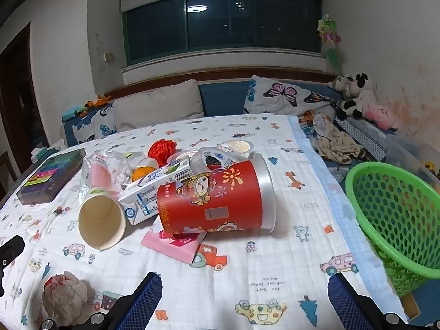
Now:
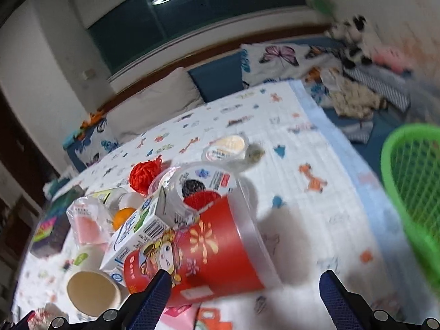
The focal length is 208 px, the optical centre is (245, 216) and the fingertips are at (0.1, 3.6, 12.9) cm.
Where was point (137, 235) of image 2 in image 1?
[168, 177]
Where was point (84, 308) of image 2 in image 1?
[87, 235]
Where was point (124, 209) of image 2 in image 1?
[145, 167]
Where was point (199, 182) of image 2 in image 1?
[217, 160]
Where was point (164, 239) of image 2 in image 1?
[201, 175]
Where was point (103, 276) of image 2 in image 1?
[119, 208]
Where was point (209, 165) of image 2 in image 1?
[224, 153]
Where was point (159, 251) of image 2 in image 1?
[197, 181]
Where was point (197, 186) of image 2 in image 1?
[216, 162]
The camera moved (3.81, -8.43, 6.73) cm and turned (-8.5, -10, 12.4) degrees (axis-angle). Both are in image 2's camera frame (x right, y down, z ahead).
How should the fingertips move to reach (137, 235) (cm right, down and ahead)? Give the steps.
Match in image 1: (168, 177)
Lens distortion: large, but it mostly cancels out here
Without the rotation = (168, 177) rotated by (8.5, 10, -12.4) degrees = (196, 161)
Shift in y = 161 - 235 = -74 px
Pixels from centre = 161 - 216 = -55 px
Depth = (focal length * move down - pixels from centre * move ahead) / shift = (208 * (-8.43) - (-55) * 6.73) / (-74) = (-1753.44 - (-370.15)) / (-74) = -1383.29 / (-74) = 18.7 cm
Right of the camera ≈ -10.8 cm
Down from the camera ≈ 1.9 cm
Offset = (right, down, depth) - fingertips = (-10.8, 1.9, 18.7) - (0.1, 3.6, 12.9) = (-10.9, -1.7, 5.8) cm
Between the fingers? no
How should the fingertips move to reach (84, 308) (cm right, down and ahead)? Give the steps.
Match in image 1: (87, 235)
Lens distortion: too large to triangulate
Depth by eye ≈ 17.8 cm
Right of the camera ≈ -19.8 cm
Down from the camera ≈ 11.3 cm
Offset = (right, down, depth) - fingertips = (-19.8, 11.3, 17.8) - (0.1, 3.6, 12.9) = (-19.9, 7.7, 4.9) cm
Between the fingers? no
